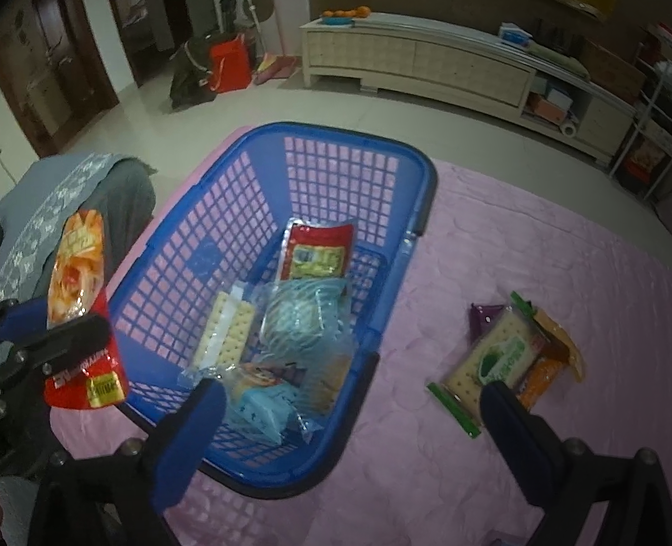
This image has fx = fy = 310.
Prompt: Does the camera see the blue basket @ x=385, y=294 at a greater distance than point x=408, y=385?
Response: No

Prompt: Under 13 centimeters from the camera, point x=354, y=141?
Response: No

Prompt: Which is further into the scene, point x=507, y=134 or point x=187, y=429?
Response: Point x=507, y=134

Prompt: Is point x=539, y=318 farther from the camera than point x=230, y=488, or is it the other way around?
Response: Point x=539, y=318

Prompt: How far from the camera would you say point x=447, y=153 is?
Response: About 112 centimeters

